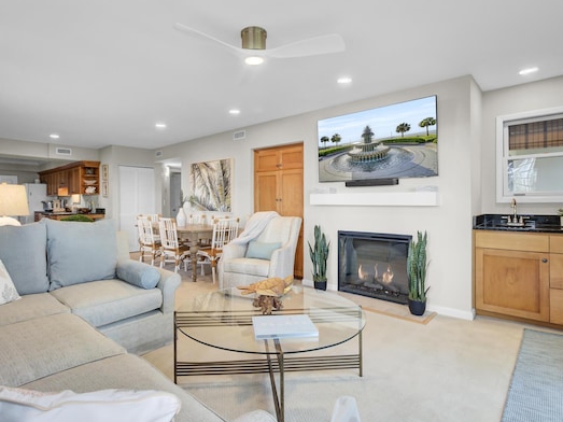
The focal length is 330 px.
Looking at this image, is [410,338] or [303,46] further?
[410,338]

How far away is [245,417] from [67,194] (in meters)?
8.81

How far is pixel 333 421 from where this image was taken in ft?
2.87

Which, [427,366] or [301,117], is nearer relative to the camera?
[427,366]

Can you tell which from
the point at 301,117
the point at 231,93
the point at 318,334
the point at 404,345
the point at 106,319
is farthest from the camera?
the point at 301,117

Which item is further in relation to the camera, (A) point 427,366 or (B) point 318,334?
(A) point 427,366

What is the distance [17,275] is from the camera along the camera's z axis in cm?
222

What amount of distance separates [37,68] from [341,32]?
2700 mm

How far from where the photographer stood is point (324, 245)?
13.8 ft

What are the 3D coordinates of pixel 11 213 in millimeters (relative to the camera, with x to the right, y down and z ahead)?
(-2455, 23, 2872)

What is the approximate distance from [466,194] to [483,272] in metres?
0.78

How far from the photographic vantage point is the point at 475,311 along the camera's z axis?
3330mm

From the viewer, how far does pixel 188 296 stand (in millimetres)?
3893

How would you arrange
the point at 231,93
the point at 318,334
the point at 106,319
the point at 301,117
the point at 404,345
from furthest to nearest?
the point at 301,117 → the point at 231,93 → the point at 404,345 → the point at 106,319 → the point at 318,334

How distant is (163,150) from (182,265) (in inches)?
108

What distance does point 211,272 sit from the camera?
5249 mm

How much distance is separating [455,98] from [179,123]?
370 centimetres

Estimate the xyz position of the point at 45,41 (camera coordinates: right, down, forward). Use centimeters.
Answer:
(-179, -129, 239)

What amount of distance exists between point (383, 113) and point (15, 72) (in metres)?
3.73

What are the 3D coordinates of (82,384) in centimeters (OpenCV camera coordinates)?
(-75, 65, 121)

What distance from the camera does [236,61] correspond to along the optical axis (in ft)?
9.23

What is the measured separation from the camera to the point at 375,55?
2745mm

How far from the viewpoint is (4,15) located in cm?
206
